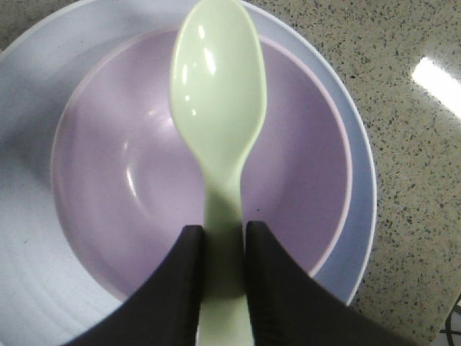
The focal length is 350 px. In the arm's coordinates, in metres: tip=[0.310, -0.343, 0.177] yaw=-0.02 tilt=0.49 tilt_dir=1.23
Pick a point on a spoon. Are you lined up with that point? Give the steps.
Spoon: at (218, 91)
Spot straight below the gripper: (222, 246)
Gap right in the picture ≈ -0.003 m
Gap up in the picture ≈ 0.051 m
Picture right, in the arm's axes = (cos(yaw), sin(yaw)) = (cos(-0.02), sin(-0.02)) = (1.000, -0.020)
Picture up, in the arm's axes = (-sin(yaw), cos(yaw)) = (0.020, 1.000)
Move = gap right × picture right + gap up × picture up = -0.003 × (1.000, -0.020) + 0.051 × (0.020, 1.000) = (-0.002, 0.051) m
Goal = tip + move = (0.310, -0.343) + (-0.002, 0.051) = (0.308, -0.292) m
Length of the move = √((-0.002)² + 0.051²) = 0.051 m
Lined up (within 0.02 m)? 0.051 ≥ 0.02, so no
